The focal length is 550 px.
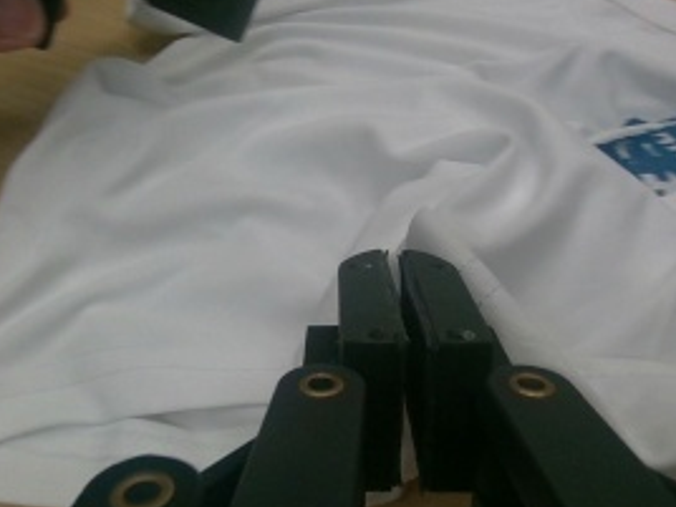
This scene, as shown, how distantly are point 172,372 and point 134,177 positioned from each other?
0.235 feet

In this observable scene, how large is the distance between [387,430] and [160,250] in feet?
0.378

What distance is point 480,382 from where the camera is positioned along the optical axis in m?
0.075

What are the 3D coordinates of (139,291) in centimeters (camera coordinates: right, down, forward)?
(-6.0, 1.1, 16.6)

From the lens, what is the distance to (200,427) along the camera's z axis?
12.9cm

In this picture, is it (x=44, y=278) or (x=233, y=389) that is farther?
(x=44, y=278)

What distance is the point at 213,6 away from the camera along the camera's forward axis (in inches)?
7.78

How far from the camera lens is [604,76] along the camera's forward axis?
0.187 m

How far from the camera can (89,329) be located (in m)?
0.162

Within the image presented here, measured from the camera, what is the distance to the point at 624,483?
0.052 m

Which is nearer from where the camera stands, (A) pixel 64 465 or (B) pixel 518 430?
(B) pixel 518 430

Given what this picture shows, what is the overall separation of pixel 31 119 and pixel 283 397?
23.2 cm

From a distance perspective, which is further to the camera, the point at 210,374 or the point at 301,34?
the point at 301,34

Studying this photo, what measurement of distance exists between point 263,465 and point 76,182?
15.8 cm

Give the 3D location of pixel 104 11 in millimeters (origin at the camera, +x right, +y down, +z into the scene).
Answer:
(-128, -133, 304)

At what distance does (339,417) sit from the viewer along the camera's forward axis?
0.063m

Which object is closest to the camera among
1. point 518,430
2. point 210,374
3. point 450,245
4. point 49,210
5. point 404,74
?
point 518,430

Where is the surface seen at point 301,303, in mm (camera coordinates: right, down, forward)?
(-10, 14, 151)

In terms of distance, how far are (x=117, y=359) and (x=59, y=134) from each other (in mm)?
94

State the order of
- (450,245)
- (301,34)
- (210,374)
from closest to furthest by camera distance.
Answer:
(450,245) < (210,374) < (301,34)

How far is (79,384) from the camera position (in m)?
0.146

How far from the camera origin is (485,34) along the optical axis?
235mm
